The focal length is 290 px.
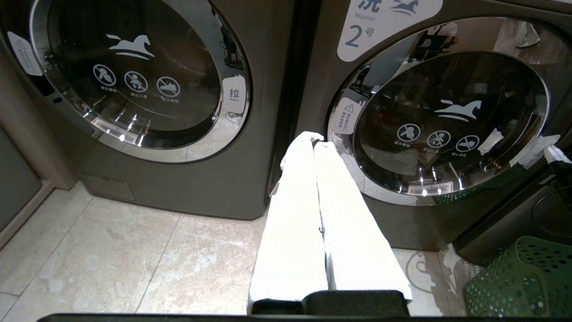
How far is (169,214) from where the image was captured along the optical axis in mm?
1088

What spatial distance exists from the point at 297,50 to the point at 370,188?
44.6cm

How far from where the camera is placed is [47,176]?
1.020 m

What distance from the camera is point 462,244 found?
3.572 feet

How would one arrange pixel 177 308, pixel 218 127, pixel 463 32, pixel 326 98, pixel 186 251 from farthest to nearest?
1. pixel 186 251
2. pixel 177 308
3. pixel 218 127
4. pixel 326 98
5. pixel 463 32

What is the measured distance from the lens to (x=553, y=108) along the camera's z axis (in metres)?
0.601

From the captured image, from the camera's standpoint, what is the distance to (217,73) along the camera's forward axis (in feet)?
2.078

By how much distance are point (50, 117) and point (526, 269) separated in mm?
1354

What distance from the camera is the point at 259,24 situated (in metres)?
0.549

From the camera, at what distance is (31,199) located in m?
0.992

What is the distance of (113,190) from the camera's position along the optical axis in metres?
1.018

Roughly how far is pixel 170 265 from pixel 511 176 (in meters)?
1.056

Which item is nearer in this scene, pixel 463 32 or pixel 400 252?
pixel 463 32

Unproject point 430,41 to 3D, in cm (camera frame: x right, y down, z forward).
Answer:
(26.5, -22.9, 53.0)

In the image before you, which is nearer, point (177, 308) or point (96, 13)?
point (96, 13)

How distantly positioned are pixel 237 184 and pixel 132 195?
40.4 cm

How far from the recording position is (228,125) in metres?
0.741

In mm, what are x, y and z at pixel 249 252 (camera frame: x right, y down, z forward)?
(-138, 313, 1029)

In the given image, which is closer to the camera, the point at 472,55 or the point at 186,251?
the point at 472,55

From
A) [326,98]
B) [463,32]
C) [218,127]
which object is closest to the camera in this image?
[463,32]

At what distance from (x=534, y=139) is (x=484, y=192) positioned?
21.3cm

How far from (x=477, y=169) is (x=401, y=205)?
0.747ft

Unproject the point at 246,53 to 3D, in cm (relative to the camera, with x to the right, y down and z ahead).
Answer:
(-8.4, -23.1, 59.5)
